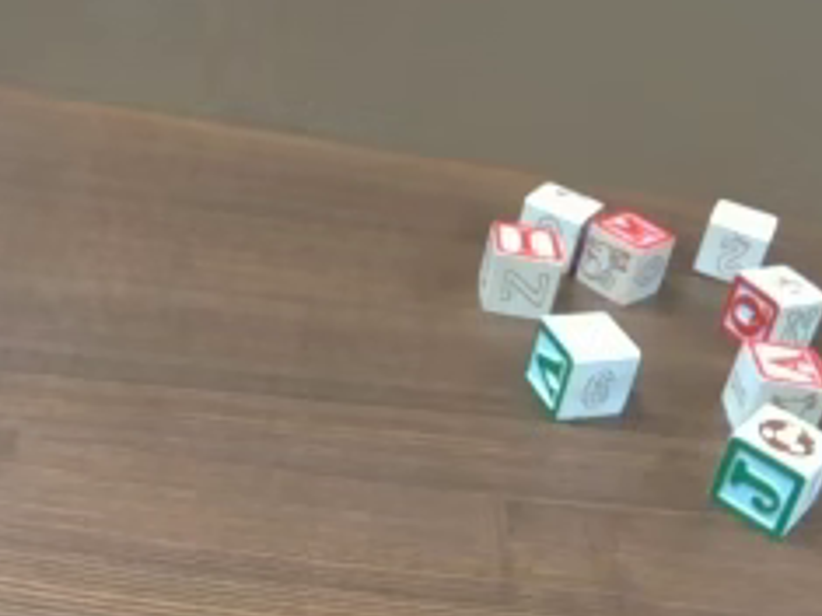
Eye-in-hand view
I'd like to know the width of the ball cube located at 585,355.
4.0 centimeters or so.
In terms of distance to the camera, which is greater: the red-lettered cube located at 624,246 or the ball cube located at 585,355?
That's the red-lettered cube.
In the actual world, the red-lettered cube located at 624,246 is how far from the ball cube located at 585,355?
Estimated: 10.3 centimeters.
